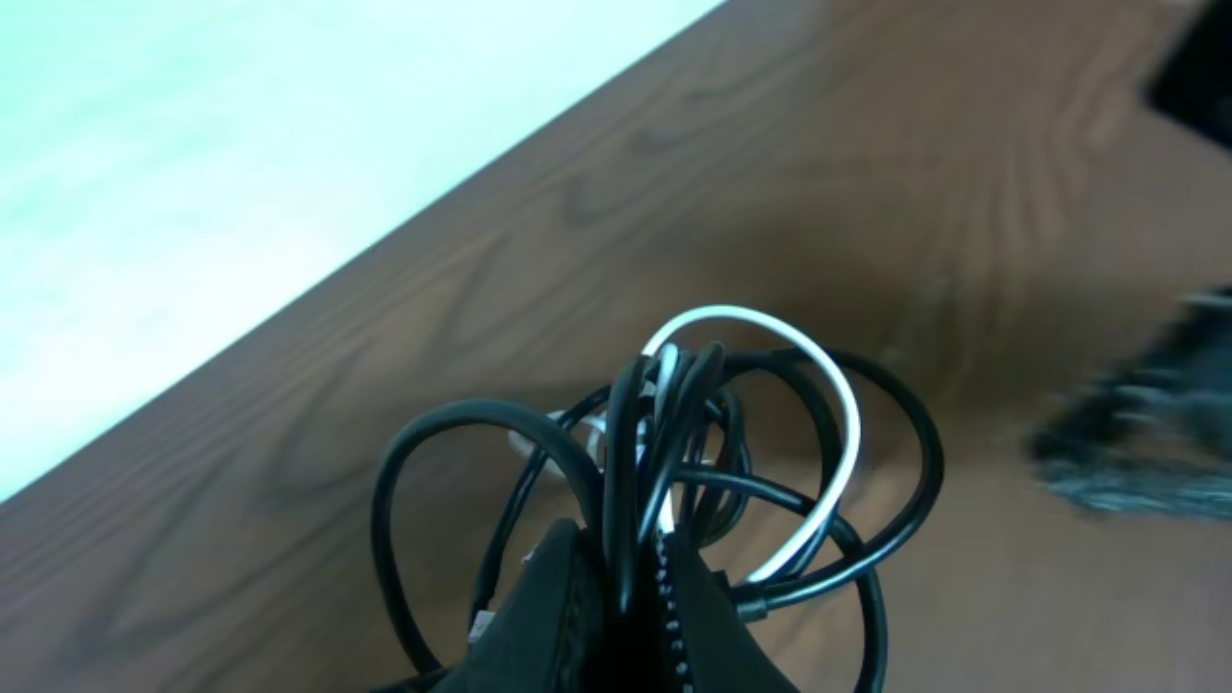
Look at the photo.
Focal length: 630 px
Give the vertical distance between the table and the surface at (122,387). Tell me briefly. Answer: Its height is 1.7 cm.
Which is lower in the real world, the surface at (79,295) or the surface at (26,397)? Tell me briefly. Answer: The surface at (26,397) is lower.
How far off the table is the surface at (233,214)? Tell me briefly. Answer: Its height is 6.8 cm.
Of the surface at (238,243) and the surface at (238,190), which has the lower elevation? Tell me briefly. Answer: It's the surface at (238,243).
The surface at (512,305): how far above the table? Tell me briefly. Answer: Its height is 0.0 cm.
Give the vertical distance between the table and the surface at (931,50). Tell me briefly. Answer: It's 0.0 cm up.
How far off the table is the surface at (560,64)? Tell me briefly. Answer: Its height is 3.7 cm.
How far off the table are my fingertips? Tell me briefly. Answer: I'd estimate 18.6 cm.
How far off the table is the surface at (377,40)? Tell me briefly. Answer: It's 11.4 cm up.
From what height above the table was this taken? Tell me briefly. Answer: It's 28.2 cm up.
